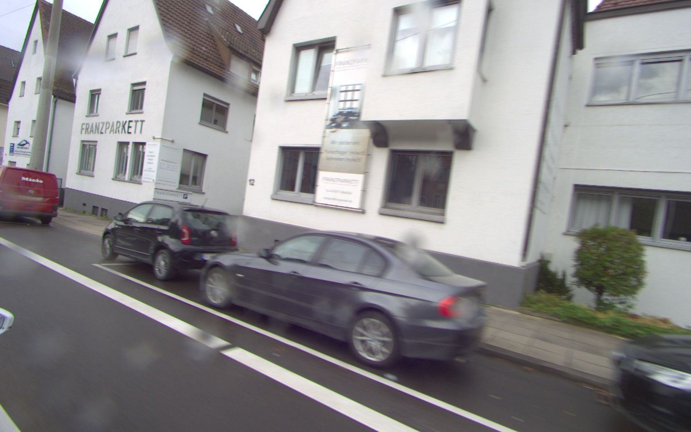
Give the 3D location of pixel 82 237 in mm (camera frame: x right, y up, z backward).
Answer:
(-8698, -382, -11698)

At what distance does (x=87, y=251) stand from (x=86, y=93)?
634 inches

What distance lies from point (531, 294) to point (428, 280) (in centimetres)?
570

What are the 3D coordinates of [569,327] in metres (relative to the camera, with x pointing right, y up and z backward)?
(4.21, -1.86, -6.73)

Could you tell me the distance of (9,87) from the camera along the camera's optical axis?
27.5 m

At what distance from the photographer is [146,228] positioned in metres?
7.29

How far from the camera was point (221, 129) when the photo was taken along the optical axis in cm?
1809

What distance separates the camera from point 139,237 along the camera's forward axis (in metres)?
7.32

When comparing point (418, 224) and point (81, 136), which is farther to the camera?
point (81, 136)

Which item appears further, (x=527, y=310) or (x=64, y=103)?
(x=64, y=103)

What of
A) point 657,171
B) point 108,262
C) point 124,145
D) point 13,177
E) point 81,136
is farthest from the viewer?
point 81,136

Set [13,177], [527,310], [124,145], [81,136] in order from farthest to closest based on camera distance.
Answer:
[81,136], [124,145], [13,177], [527,310]

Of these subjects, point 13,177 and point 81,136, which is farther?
point 81,136

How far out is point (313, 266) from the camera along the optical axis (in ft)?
14.8

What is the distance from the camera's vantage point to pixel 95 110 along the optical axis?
71.4 feet

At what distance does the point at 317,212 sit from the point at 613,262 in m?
7.61

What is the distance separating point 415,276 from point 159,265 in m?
5.29

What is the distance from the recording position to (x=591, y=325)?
22.1 ft

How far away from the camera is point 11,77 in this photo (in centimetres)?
3389

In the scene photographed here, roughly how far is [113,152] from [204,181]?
5.02 metres

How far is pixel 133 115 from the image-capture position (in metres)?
17.1

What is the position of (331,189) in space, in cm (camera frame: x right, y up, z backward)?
(-46, 101, -1028)

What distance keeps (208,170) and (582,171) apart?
15793 mm
